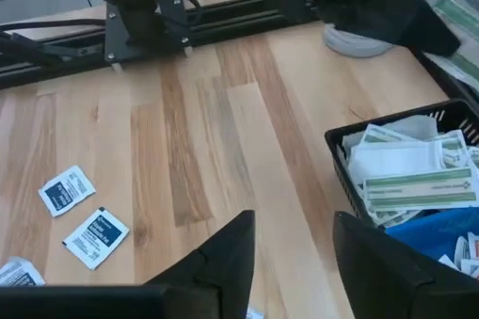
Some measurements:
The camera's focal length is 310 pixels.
Query: If the blue-marked packet seen at (92, 241) were pushed directly away from the long green-striped packet seen at (439, 189), would it move to the left or right in the image?
Result: Left
Query: If the gripper were lined up over the long green-striped packet seen at (439, 189) but meant to reach the blue-marked packet seen at (92, 241), which way should it shift in the image, left or right?
Result: Left
Query: A curtain is lowered over the photo from its top edge. Which of the long green-striped packet seen at (439, 189) or the blue-marked packet seen at (92, 241) gets covered first?
Result: The long green-striped packet
Query: If the photo is rotated 90 degrees clockwise, which ends up farther left: the long green-striped packet seen at (439, 189) or the blue-marked packet seen at (92, 241)?
Result: The blue-marked packet
